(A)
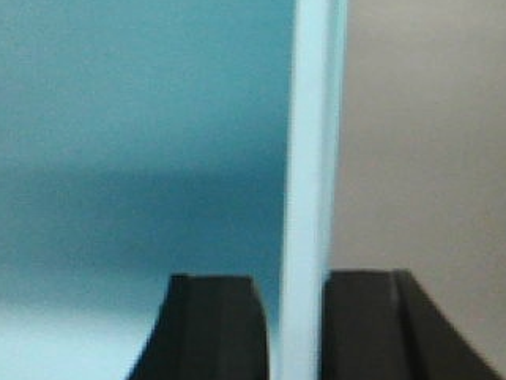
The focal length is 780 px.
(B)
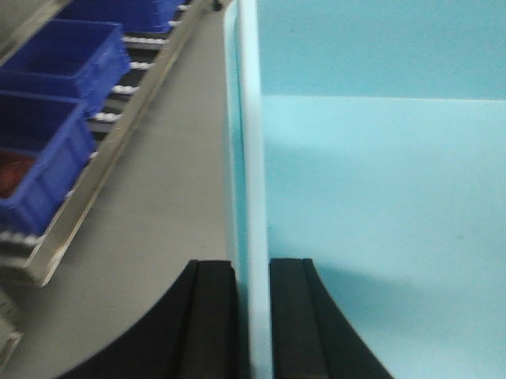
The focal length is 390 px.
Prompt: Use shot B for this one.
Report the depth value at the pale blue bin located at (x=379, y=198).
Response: Its depth is about 18.8cm.

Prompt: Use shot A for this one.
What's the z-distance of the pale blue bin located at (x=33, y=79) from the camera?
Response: It's roughly 20.4cm from the lens.

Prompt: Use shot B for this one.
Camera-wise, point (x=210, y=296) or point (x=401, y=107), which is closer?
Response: Point (x=210, y=296).

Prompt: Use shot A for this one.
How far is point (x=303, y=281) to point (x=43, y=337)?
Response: Around 12.7cm, point to point.

